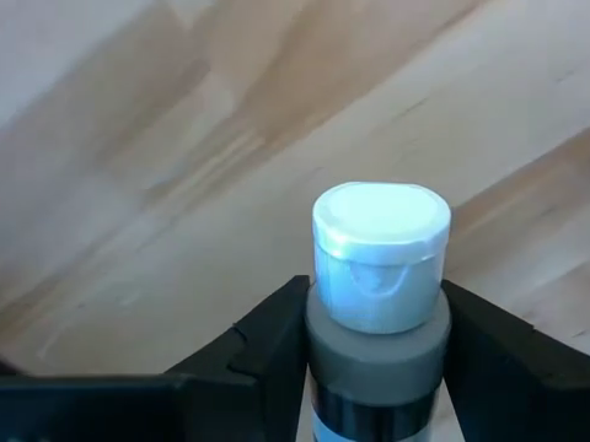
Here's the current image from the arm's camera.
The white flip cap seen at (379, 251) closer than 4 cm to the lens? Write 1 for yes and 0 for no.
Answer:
0
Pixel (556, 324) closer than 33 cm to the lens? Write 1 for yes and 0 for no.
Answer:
1
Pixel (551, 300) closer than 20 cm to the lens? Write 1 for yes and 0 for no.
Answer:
1
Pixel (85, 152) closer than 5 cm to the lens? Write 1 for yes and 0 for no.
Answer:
0
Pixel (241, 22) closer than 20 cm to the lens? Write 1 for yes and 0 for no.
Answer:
1
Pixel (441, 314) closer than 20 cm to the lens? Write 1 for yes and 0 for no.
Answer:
1
